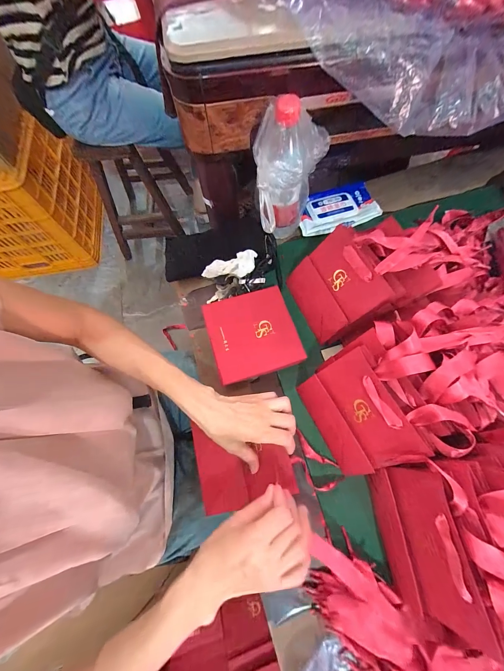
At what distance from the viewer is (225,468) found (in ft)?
1.268

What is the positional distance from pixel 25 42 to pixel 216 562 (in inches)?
39.64

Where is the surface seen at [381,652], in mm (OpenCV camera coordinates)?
(138, 339, 279)

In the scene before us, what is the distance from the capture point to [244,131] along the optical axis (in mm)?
381

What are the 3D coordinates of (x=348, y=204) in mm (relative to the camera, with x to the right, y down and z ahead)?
(192, -263, 522)

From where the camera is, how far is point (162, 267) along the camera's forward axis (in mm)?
1072

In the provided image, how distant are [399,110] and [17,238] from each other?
1.173 m

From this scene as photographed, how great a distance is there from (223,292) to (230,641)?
0.723m

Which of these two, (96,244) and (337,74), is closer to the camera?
(337,74)

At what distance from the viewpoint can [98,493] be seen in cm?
27.5

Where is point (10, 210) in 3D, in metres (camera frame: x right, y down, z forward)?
(-0.763, -0.394, 0.823)

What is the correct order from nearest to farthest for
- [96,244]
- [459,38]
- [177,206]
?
[459,38] < [96,244] < [177,206]

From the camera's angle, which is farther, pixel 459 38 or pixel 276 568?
pixel 459 38

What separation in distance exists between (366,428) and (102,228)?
1235 millimetres

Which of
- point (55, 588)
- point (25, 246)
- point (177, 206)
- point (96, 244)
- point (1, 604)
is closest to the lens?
point (1, 604)

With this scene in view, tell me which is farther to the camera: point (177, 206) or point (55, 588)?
point (177, 206)

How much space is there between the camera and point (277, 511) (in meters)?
0.288

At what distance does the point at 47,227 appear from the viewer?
0.896 metres

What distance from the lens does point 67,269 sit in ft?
3.507

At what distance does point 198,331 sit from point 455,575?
1.426ft

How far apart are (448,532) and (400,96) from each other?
48.4cm

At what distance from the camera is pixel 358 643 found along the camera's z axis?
0.291 meters

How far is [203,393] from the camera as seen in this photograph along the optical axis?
1.172 feet
